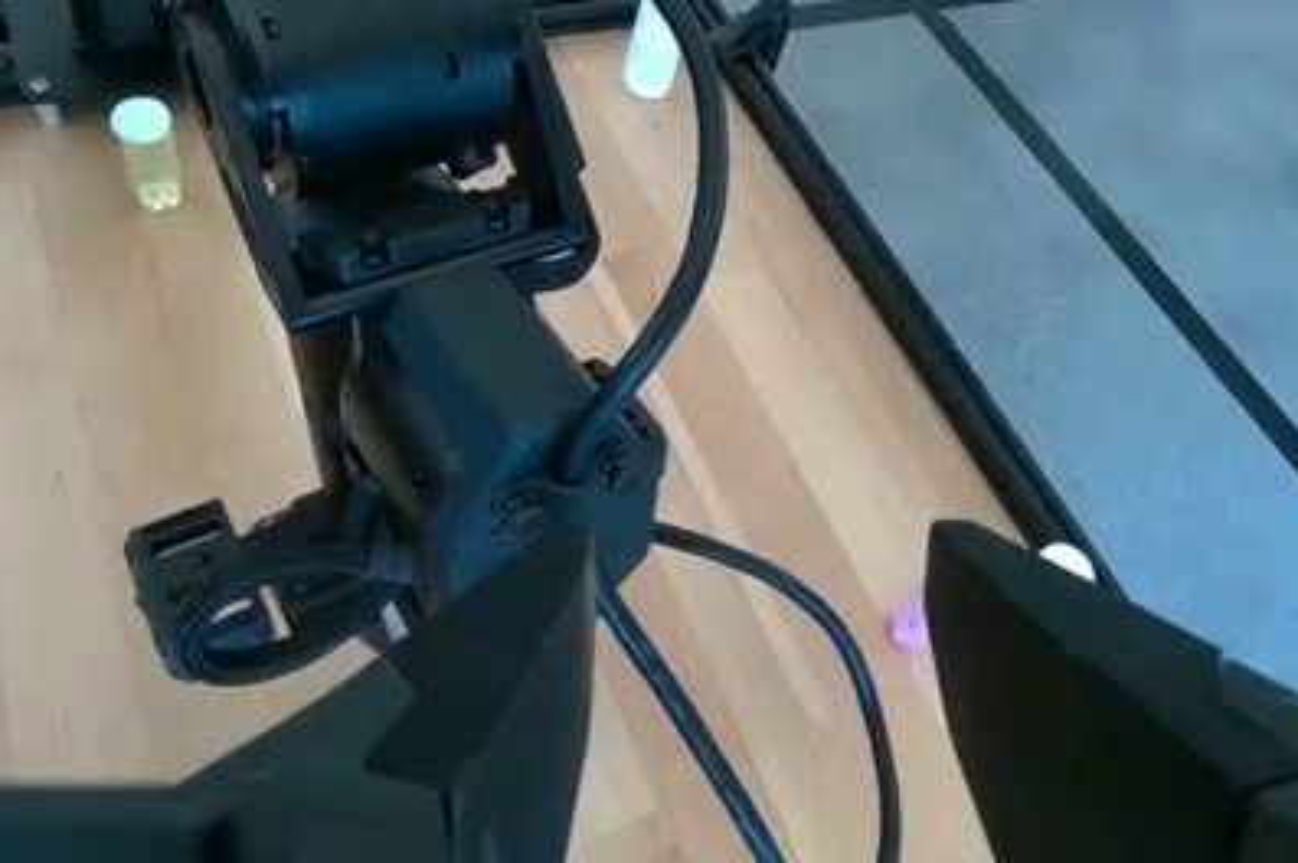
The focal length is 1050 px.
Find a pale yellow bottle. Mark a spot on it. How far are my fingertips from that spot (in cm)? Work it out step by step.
Where the fingertips would meet: at (745, 572), depth ~ 10.9 cm
Pale yellow bottle: at (142, 125), depth ~ 53.0 cm
Ahead = object depth - fingertip depth = 53.0 - 10.9 = 42.1 cm
Right of the fingertips ~ -26.6 cm
Down from the fingertips ~ -15.5 cm
Distance = sqrt(ahead**2 + right**2 + down**2) = sqrt(42.1**2 + (-26.6)**2 + (-15.5)**2) = 52.2 cm
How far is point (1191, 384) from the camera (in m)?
1.868
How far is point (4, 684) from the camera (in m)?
0.426
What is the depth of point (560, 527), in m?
0.237
